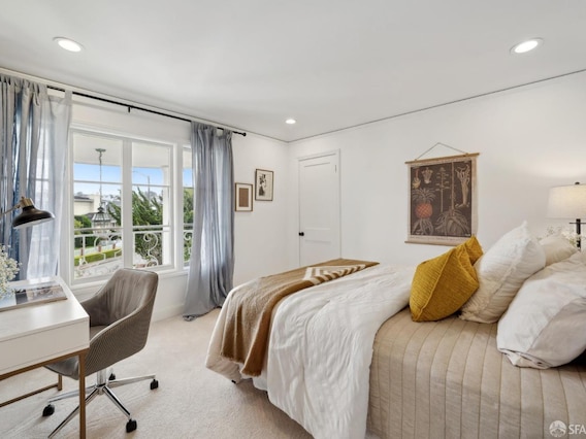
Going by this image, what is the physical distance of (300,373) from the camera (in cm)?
153

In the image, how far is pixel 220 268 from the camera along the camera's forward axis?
3757 mm

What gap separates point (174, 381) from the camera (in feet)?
6.91

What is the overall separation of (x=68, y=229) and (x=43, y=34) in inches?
65.8

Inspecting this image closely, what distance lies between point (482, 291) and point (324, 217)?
3.02 metres

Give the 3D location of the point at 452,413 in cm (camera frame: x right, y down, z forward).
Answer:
(61, 75, 108)

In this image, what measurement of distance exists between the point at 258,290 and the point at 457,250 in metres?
1.28

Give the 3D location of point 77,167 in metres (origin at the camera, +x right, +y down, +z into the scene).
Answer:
(-2.23, -0.54, 2.86)

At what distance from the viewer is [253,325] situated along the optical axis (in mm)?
1770

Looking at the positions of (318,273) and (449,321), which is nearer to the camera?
(449,321)

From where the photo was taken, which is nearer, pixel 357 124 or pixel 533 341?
pixel 533 341

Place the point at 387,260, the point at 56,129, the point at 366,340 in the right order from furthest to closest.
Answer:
the point at 387,260 → the point at 56,129 → the point at 366,340

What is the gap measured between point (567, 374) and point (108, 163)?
3.86m

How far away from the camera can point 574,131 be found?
103 inches

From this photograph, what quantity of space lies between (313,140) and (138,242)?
2957 millimetres

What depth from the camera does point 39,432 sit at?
1597 mm

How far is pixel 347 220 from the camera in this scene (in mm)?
4173

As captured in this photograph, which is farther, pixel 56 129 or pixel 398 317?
pixel 56 129

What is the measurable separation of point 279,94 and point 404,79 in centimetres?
126

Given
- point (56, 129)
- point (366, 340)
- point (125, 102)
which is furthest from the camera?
point (125, 102)

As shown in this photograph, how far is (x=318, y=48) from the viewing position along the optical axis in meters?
2.18

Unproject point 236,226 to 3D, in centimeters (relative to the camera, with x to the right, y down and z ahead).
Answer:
(-83, 10, 412)

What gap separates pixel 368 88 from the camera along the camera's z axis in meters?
2.87
